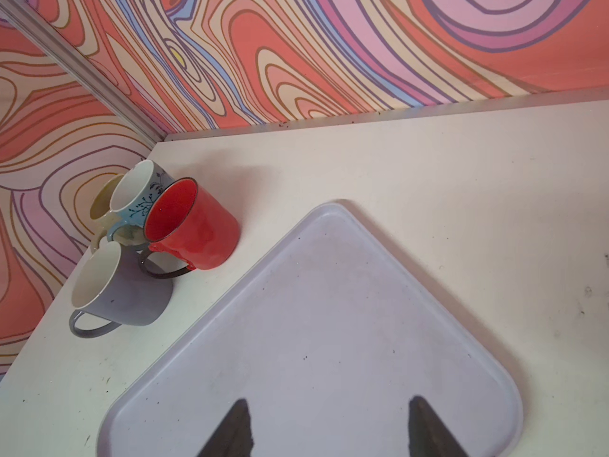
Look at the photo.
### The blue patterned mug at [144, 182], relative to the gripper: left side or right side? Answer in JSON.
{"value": "left"}

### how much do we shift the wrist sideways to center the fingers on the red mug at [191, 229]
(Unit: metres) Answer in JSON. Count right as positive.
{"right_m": -0.150}

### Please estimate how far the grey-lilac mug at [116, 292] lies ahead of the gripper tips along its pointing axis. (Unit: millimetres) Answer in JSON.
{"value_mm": 253}

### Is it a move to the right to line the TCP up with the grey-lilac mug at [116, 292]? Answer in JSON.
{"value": false}

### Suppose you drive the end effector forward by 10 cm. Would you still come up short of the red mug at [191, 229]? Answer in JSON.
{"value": true}

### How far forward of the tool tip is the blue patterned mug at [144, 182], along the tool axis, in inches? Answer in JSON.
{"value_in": 14.5}

